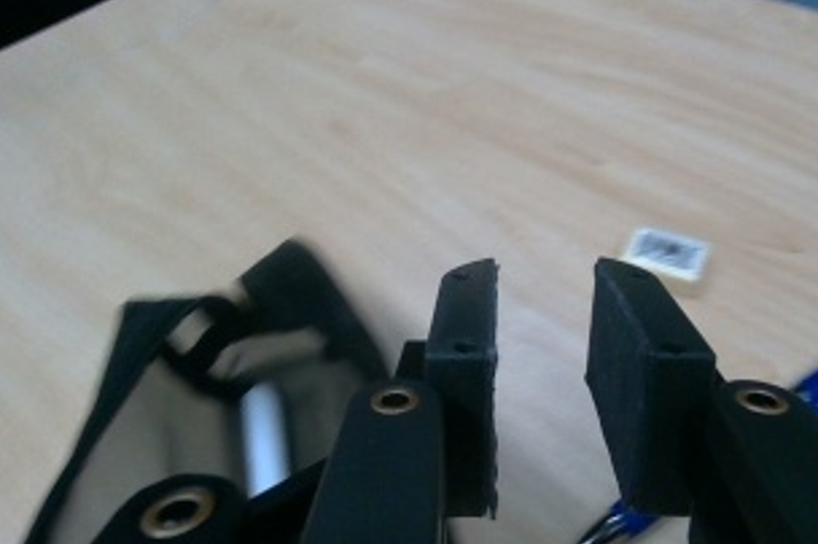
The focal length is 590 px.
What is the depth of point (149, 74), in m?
0.378
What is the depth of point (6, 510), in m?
0.209
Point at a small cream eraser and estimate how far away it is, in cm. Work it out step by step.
Pixel: (665, 251)
Edge pixels: (634, 237), (704, 272)
Size in pixels = √((704 − 634)² + (272 − 237)²) = 78 px
Physical size ≈ 3.1 cm
Depth = focal length × physical size / size in pixels = 590 × 3.1 / 78 = 23.4 cm
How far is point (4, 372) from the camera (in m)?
0.246
